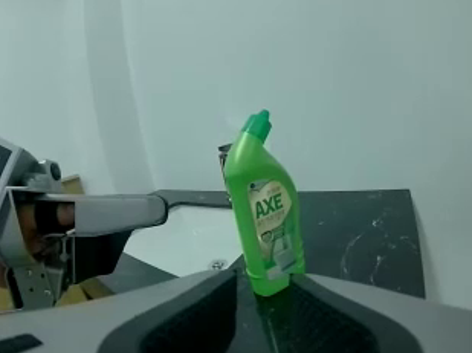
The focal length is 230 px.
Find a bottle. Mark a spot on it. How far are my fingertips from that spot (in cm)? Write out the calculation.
Where the fingertips would meet: pixel (253, 267), depth ≈ 10.7 cm
Bottle: pixel (265, 216), depth ≈ 26.7 cm
Forward = object depth - fingertip depth = 26.7 - 10.7 = 16.0 cm
Right of the fingertips ≈ 0.4 cm
Down from the fingertips ≈ 1.4 cm
Distance = sqrt(forward^2 + right^2 + down^2) = sqrt(16.0^2 + 0.4^2 + 1.4^2) = 16.1 cm
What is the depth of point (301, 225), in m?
0.463
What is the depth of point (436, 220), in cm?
50.4
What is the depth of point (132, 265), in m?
0.394
